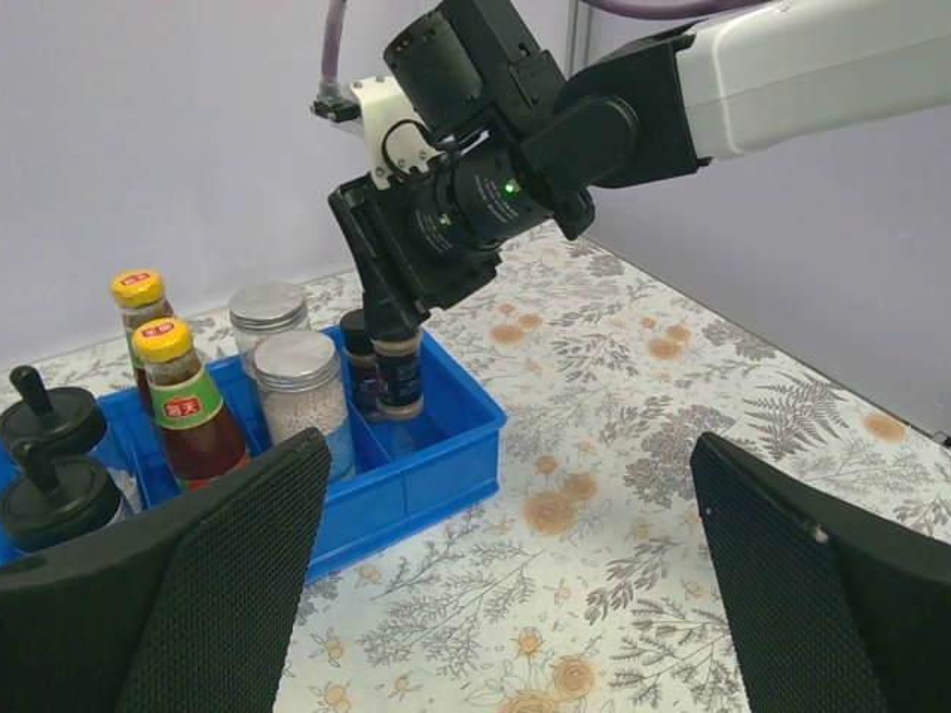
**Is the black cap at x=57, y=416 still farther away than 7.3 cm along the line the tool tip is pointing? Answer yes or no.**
yes

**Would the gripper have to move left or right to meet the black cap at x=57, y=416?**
left

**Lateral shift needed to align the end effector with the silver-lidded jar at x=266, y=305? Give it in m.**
left: 0.197

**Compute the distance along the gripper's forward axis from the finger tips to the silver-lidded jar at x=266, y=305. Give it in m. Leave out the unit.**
0.271

